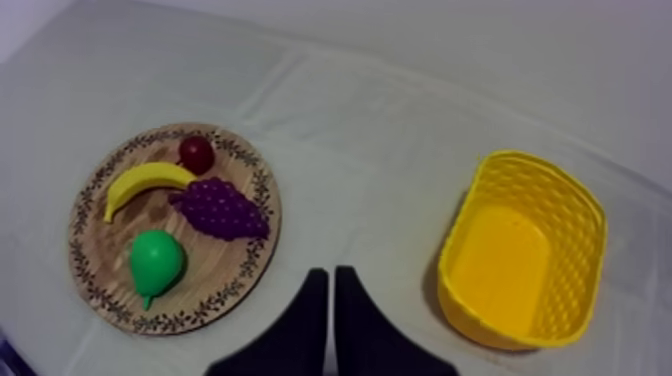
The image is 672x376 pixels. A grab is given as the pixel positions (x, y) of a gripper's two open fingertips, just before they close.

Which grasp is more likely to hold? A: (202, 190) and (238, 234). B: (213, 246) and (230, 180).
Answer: B

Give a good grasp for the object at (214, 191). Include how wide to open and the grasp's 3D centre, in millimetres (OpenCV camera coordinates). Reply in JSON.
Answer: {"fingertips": [[220, 244], [242, 188]], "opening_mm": 77, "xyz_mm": [-137, 31, 446]}

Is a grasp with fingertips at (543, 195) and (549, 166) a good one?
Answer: Yes

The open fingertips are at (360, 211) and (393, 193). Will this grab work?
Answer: No

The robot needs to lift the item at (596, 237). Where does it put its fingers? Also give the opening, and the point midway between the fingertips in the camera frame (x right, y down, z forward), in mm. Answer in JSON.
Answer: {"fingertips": [[507, 370], [531, 322]], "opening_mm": 57, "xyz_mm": [171, 156, 336]}

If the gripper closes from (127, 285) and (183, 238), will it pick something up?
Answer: Yes

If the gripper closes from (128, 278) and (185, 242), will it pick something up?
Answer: Yes

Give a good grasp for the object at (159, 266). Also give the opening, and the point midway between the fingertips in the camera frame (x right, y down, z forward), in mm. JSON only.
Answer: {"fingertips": [[128, 282], [186, 244]], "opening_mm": 85, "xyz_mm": [-218, 85, 402]}

